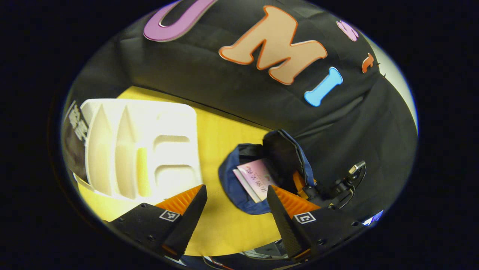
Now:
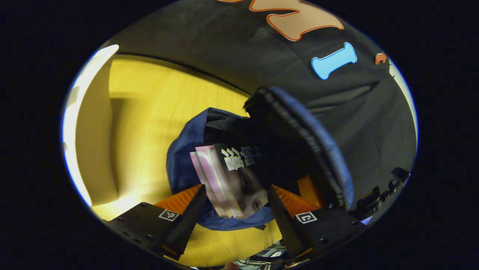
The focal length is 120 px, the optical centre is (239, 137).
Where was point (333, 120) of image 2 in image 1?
[333, 135]
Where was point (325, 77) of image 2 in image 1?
[318, 104]
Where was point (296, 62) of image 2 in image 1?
[293, 99]
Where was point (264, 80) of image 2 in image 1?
[273, 116]
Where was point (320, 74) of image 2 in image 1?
[313, 103]
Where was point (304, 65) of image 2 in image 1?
[299, 100]
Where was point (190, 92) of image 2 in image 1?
[225, 131]
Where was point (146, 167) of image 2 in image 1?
[208, 181]
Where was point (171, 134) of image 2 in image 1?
[220, 161]
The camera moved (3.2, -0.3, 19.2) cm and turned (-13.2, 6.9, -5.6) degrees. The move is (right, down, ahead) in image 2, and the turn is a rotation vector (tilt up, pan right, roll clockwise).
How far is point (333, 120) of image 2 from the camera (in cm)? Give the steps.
In image 1: (333, 135)
Lens distortion: too large to triangulate
Estimated depth ≈ 57.6 cm
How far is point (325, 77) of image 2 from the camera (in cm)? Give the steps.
In image 1: (318, 104)
Lens distortion: too large to triangulate
Estimated depth ≈ 36.3 cm
